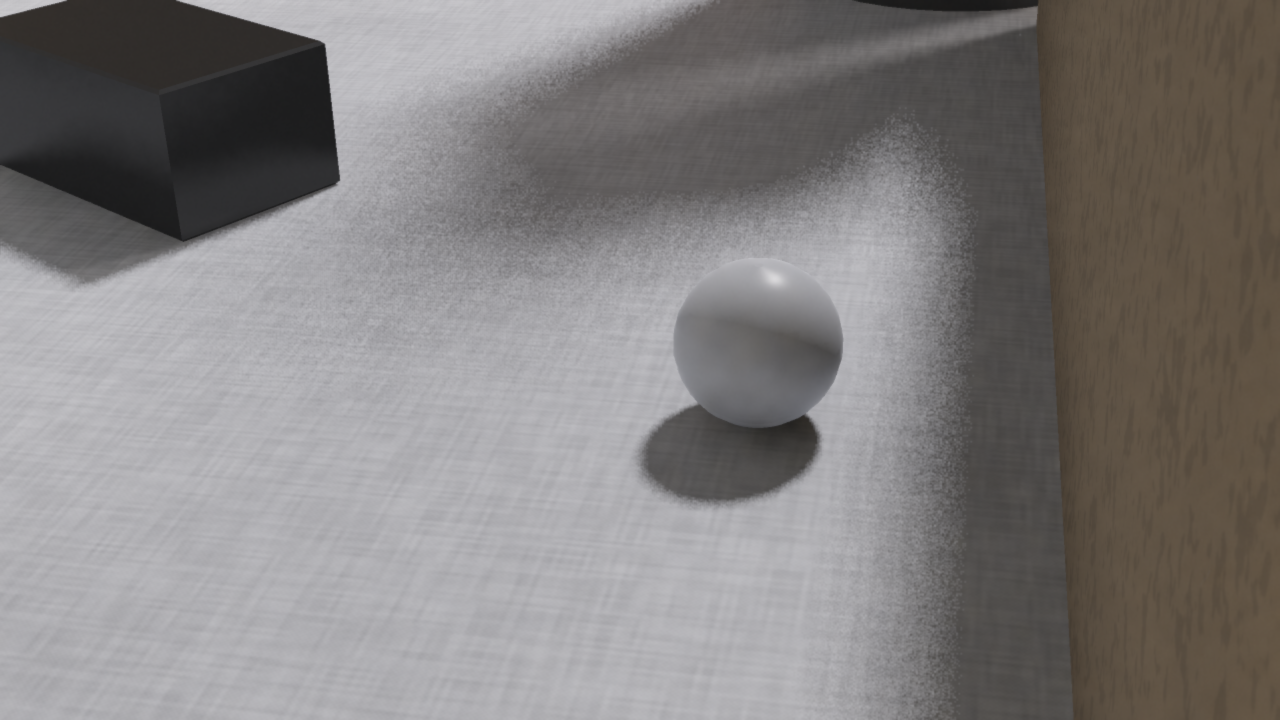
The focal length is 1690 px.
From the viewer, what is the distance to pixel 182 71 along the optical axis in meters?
0.317

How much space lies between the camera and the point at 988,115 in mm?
375

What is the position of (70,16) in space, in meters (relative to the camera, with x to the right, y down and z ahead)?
(-0.118, -0.071, 0.351)

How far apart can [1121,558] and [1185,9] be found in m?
0.051

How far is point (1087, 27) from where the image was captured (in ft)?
0.827

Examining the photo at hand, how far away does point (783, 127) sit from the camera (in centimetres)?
37.1

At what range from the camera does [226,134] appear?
1.052 ft

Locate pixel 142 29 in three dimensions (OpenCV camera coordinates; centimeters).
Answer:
(-10.1, -6.7, 34.1)

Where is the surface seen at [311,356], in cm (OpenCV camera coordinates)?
(-5.4, -0.1, 27.9)

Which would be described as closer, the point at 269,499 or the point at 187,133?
the point at 269,499

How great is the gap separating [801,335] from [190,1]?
0.289 m

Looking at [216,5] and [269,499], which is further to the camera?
[216,5]

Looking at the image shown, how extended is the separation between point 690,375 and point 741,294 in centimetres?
1.4

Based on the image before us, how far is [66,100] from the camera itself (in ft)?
1.081

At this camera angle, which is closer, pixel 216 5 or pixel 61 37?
pixel 61 37

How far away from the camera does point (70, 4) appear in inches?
14.12

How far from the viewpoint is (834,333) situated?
0.245 m

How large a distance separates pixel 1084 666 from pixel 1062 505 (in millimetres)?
50

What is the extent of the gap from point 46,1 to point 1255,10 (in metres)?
0.427

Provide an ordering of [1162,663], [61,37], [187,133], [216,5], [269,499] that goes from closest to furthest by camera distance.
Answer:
[1162,663] → [269,499] → [187,133] → [61,37] → [216,5]

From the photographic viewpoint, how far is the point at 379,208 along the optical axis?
0.334 metres

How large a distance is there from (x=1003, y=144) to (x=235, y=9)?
0.723ft

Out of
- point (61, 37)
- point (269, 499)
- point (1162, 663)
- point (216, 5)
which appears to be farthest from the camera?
point (216, 5)
